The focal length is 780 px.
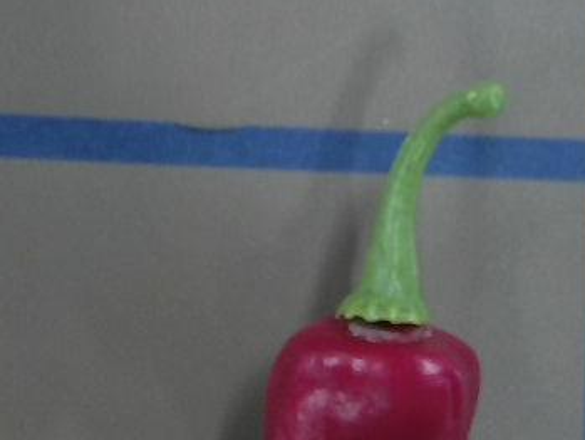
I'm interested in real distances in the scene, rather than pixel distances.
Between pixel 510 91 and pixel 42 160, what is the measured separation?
11.2cm

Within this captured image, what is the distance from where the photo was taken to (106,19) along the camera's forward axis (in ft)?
0.597

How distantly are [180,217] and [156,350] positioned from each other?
1.23 inches

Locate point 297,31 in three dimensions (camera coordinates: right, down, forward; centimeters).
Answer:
(0.1, -4.5, 18.3)

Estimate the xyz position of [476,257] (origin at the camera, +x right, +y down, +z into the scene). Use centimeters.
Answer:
(4.4, 0.9, 18.5)

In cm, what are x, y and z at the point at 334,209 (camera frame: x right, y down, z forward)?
(1.0, -0.3, 18.4)

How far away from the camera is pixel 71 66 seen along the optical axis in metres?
0.182

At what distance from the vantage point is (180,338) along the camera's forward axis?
0.185m

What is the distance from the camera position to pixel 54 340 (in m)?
0.184

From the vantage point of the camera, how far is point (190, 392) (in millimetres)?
185

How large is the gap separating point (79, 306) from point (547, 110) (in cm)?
12.0

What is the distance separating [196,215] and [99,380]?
4.4cm

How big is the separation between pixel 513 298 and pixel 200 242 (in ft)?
0.248

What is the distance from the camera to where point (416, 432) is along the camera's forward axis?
0.454ft

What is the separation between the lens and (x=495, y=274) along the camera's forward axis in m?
0.185

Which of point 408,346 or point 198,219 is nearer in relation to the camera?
point 408,346

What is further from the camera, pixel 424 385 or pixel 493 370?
pixel 493 370

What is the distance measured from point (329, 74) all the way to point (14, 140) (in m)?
0.075

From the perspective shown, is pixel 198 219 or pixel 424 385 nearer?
pixel 424 385

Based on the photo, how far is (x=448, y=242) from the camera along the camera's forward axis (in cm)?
18.5

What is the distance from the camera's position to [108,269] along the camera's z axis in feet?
0.603
